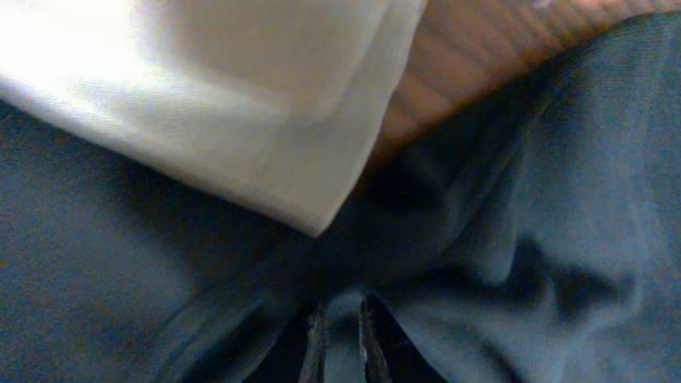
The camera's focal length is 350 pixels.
In the real scene, the spot at (x=179, y=216) and the spot at (x=504, y=310) are separated by 113 mm, point to point.
In the real scene, the spot at (x=198, y=73) and the spot at (x=483, y=206) are separated by 93 mm, point to point.
In the real scene, the spot at (x=502, y=89) and the spot at (x=524, y=223) are separated by 46 mm, point to point.
The distance from the camera to the spot at (x=504, y=310) comes out to 123 mm.
The distance between the lens and the spot at (x=483, y=206) is 113 mm.
The depth at the spot at (x=179, y=216) is 97 mm.
